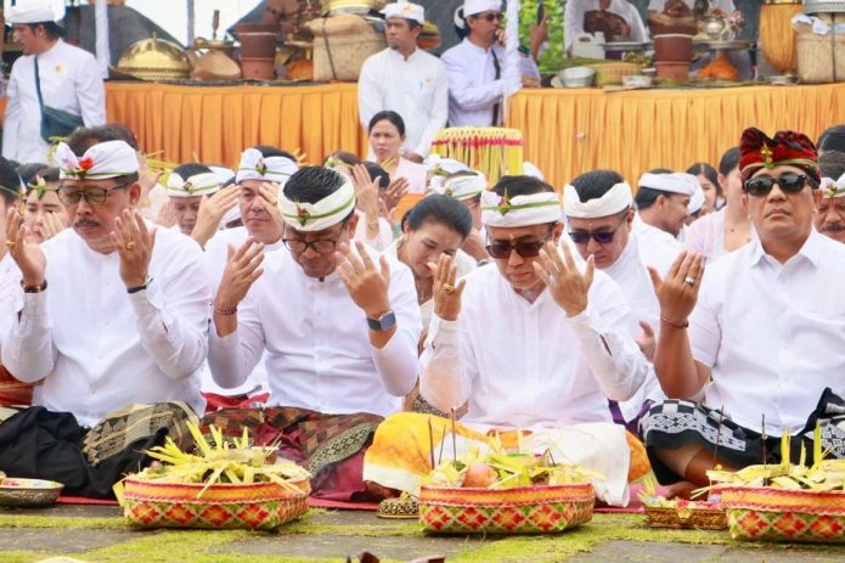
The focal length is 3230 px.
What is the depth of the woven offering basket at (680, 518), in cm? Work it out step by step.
Edges: (644, 516), (726, 519)
True size ≈ 25.9 cm
Apparent size = √((726 - 644)² + (519 - 516)²) = 82 px
Depth = focal length · true size / apparent size = 3230 · 25.9 / 82 = 1020.2 cm
